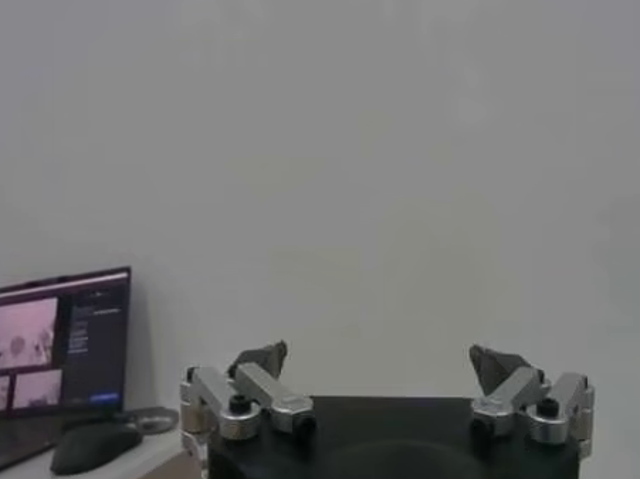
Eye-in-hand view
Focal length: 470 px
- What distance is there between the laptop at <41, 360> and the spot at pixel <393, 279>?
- approximately 61.9 cm
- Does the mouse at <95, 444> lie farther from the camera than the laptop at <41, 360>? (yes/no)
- no
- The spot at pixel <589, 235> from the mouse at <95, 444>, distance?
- approximately 68.1 cm
